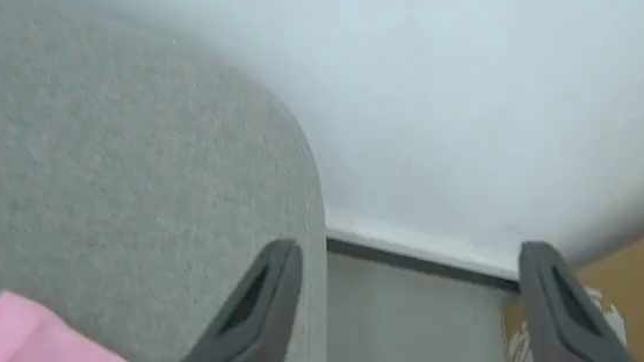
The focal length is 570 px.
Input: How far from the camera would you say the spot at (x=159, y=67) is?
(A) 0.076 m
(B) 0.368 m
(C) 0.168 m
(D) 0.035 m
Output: (B) 0.368 m
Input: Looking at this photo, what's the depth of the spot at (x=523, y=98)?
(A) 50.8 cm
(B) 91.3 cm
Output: (A) 50.8 cm
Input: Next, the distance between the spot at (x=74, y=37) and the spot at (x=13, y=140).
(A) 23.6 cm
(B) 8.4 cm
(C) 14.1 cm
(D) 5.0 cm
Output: (B) 8.4 cm
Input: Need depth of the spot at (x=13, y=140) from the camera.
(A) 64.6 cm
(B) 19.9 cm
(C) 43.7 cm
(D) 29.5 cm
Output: (D) 29.5 cm
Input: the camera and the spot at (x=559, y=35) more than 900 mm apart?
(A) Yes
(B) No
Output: (B) No
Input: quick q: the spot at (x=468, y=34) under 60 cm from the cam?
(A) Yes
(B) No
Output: (A) Yes
